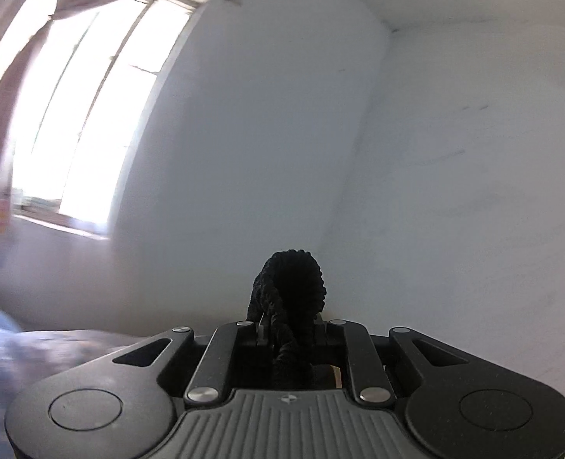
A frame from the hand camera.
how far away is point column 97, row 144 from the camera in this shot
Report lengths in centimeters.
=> 97.0
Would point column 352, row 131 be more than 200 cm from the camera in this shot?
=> no
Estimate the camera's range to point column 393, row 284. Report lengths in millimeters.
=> 1268
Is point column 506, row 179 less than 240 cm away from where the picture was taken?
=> yes
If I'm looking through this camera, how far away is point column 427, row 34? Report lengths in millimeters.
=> 1372
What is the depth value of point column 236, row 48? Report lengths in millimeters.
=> 1105
